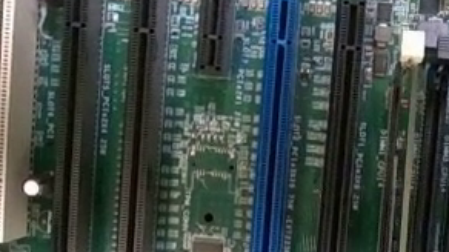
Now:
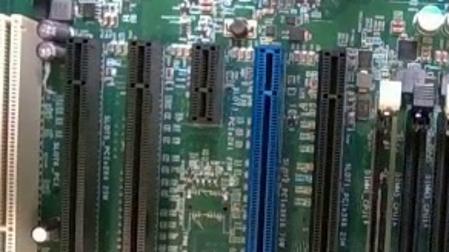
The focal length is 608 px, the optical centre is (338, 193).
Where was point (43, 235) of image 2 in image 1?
[35, 189]
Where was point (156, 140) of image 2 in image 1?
[159, 91]
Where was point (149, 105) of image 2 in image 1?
[154, 52]
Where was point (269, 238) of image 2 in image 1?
[279, 200]
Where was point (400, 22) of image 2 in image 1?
out of view
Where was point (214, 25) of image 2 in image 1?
out of view
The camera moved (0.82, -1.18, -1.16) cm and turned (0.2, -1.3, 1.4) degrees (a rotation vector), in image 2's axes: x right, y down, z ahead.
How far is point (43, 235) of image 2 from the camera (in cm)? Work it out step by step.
Same point in image 1: (35, 189)
Lens distortion: small
Corrected for the turn = (35, 189) rotated by (-0.2, 1.3, -1.4) degrees = (52, 198)
Shift in y = 198 − 235 = -37 px
Pixels from centre = 198 − 193 = 5 px
Depth = (focal length × move down − pixels from centre × move ahead) ÷ shift = (608 × (-1.18) − 5 × (-1.16)) ÷ (-37) = (-717.44 − (-5.8)) ÷ (-37) = -711.64 ÷ (-37) = 19.2 cm
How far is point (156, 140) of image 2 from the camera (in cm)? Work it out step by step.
Same point in image 1: (159, 91)
Lens distortion: small
Corrected for the turn = (159, 91) rotated by (-0.2, 1.3, -1.4) degrees = (172, 98)
Shift in y = 98 − 140 = -42 px
Pixels from centre = 98 − 193 = -95 px
Depth = (focal length × move down − pixels from centre × move ahead) ÷ shift = (608 × (-1.18) − (-95) × (-1.16)) ÷ (-42) = (-717.44 − 110.2) ÷ (-42) = -827.64 ÷ (-42) = 19.7 cm
